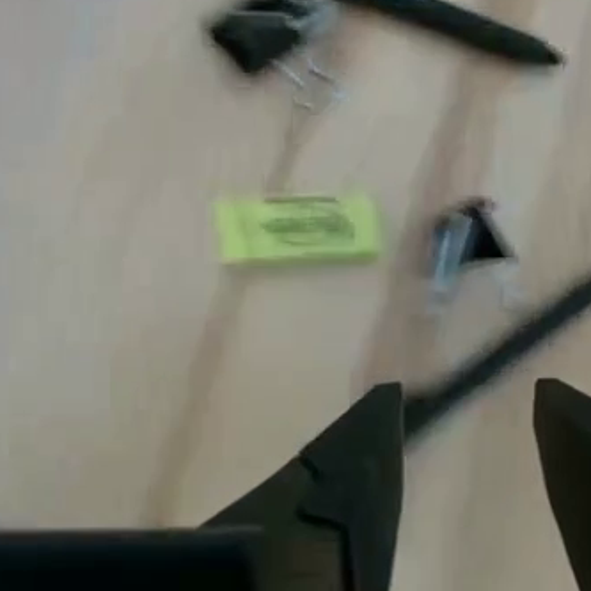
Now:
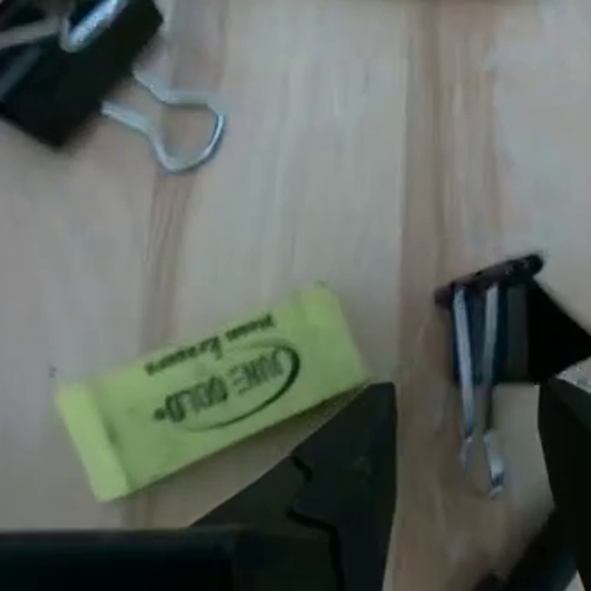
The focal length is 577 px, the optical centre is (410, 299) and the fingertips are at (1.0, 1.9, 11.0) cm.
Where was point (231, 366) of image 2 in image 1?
[311, 216]
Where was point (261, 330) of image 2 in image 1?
[332, 204]
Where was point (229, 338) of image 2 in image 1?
[314, 201]
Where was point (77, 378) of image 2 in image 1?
[226, 197]
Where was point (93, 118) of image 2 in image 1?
[273, 68]
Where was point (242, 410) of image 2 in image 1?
[312, 240]
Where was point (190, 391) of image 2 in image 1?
[288, 220]
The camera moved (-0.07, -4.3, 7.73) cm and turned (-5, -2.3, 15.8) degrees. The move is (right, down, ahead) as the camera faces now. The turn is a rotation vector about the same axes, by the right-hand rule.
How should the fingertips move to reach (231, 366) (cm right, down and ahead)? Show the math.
Same point in image 1: (311, 216)
Lens distortion: small
With the camera's turn undone = (311, 216) rotated by (5, 2.3, -15.8) degrees = (307, 193)
Shift in y = 193 - 366 = -173 px
Pixels from centre = 193 - 299 = -106 px
Depth = (focal length * move down - pixels from centre * move ahead) / shift = (577 * (-4.3) - (-106) * 7.73) / (-173) = (-2481.1 - (-819.38)) / (-173) = -1661.72 / (-173) = 9.6 cm
Right of the camera = (x - centre x) * depth / focal length = (231 - 410) * 9.6 / 577 = -3.0 cm
Down from the camera = (y - centre y) * depth / focal length = (366 - 299) * 9.6 / 577 = 1.1 cm
Offset = (right, down, depth) - fingertips = (-3.0, 1.1, 9.6) - (1.0, 1.9, 11.0) = (-4.0, -0.8, -1.4) cm
Between the fingers? maybe
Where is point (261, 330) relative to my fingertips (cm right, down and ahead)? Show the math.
Same point in image 1: (332, 204)
Lens distortion: small
With the camera's turn undone = (332, 204) rotated by (5, 2.3, -15.8) degrees = (324, 175)
Shift in y = 175 - 330 = -155 px
Pixels from centre = 175 - 299 = -124 px
Depth = (focal length * move down - pixels from centre * move ahead) / shift = (577 * (-4.3) - (-124) * 7.73) / (-155) = (-2481.1 - (-958.52)) / (-155) = -1522.58 / (-155) = 9.8 cm
Right of the camera = (x - centre x) * depth / focal length = (261 - 410) * 9.8 / 577 = -2.5 cm
Down from the camera = (y - centre y) * depth / focal length = (330 - 299) * 9.8 / 577 = 0.5 cm
Offset = (right, down, depth) - fingertips = (-2.5, 0.5, 9.8) - (1.0, 1.9, 11.0) = (-3.5, -1.4, -1.2) cm
Between the fingers? maybe
